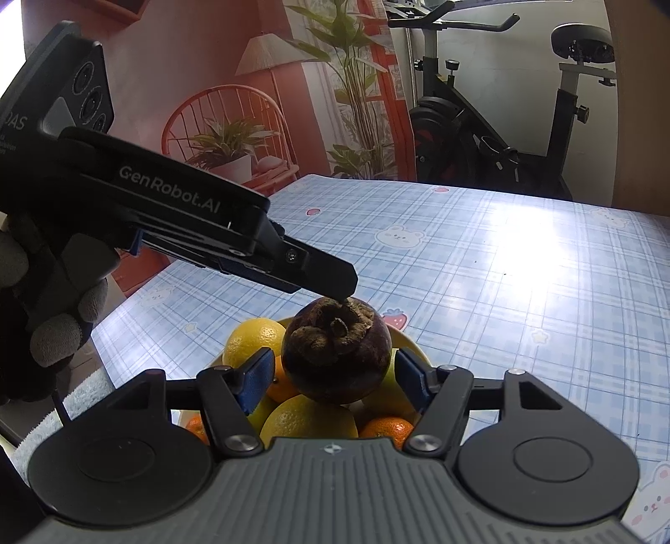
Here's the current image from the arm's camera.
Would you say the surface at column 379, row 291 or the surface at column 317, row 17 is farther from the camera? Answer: the surface at column 317, row 17
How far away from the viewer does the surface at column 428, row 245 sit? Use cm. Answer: 37.1 centimeters
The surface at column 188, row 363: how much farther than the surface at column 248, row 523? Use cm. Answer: 26.6 centimeters
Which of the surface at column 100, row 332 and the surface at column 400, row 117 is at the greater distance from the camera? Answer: the surface at column 400, row 117
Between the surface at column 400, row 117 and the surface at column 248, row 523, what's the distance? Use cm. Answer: 128.2 centimeters
